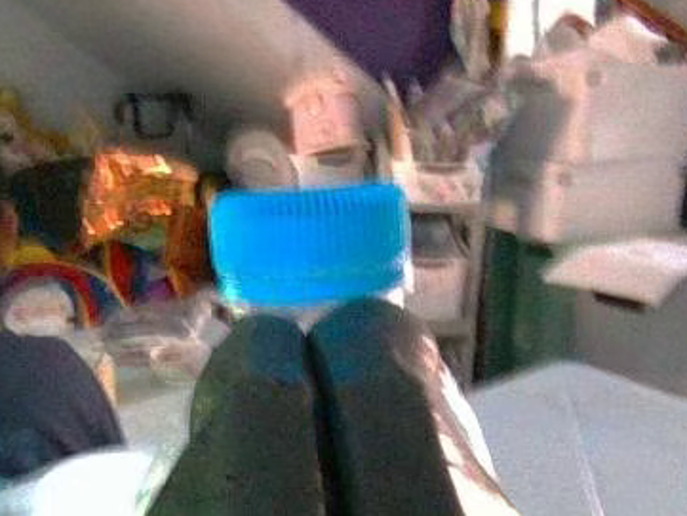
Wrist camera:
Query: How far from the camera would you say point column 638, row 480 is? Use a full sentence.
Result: Along the camera's viewing axis, point column 638, row 480 is 0.464 meters out.
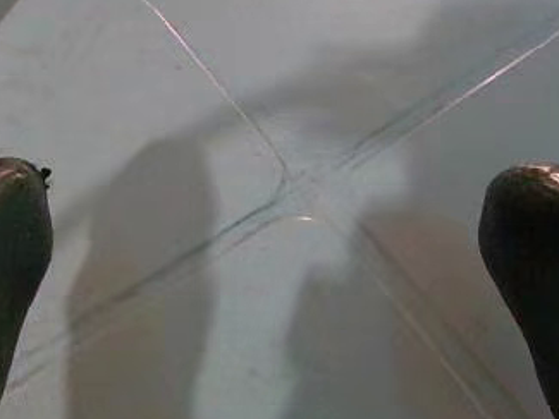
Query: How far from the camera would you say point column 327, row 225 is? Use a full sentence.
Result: Along the camera's viewing axis, point column 327, row 225 is 0.139 meters out.
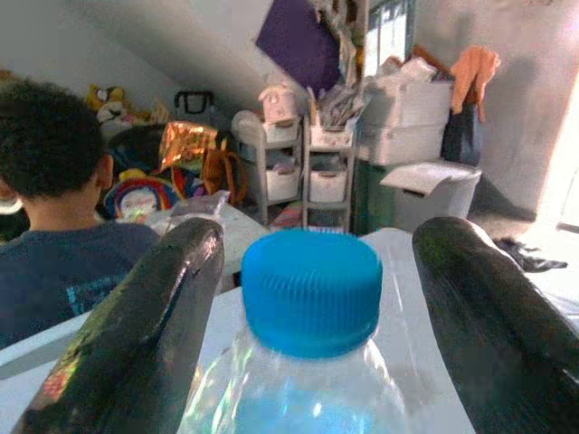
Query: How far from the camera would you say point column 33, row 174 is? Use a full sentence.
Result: Along the camera's viewing axis, point column 33, row 174 is 0.557 meters out.
